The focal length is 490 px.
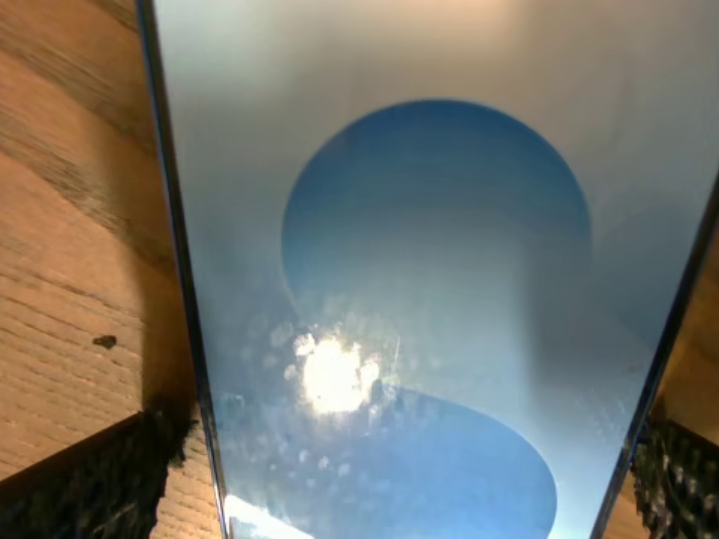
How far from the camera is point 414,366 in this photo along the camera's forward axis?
0.282ft

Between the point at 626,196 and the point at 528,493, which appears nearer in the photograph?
the point at 626,196

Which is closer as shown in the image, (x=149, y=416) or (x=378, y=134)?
(x=378, y=134)

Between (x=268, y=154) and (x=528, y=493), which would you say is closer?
(x=268, y=154)

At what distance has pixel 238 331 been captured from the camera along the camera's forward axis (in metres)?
0.087

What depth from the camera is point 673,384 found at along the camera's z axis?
0.084m

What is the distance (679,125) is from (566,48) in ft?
0.066

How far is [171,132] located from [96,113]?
0.43 inches

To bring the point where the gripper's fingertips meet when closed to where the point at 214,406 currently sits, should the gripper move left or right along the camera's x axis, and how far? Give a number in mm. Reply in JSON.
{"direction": "left", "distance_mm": 35}

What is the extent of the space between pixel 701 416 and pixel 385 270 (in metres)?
0.068

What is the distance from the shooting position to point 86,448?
8.0 cm

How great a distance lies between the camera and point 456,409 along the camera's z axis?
0.089 meters

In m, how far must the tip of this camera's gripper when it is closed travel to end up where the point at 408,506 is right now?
0.017

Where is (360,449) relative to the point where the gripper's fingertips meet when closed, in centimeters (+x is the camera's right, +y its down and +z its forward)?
(-0.8, 0.1, 0.1)

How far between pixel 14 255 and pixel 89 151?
0.024 meters

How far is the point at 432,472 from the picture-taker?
9.6 centimetres

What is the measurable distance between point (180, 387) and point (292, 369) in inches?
0.90

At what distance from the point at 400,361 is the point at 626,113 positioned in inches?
2.09

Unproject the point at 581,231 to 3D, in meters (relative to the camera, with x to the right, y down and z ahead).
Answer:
(0.035, -0.006, 0.073)

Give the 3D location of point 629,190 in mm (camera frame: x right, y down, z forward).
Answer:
(41, -12, 69)

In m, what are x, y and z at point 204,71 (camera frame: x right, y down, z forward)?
(-0.021, -0.027, 0.069)

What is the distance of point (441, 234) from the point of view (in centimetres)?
7.5

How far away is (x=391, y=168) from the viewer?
72mm

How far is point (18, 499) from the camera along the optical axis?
6.6cm

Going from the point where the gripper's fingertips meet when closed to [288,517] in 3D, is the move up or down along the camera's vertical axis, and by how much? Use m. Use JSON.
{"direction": "down", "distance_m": 0.020}
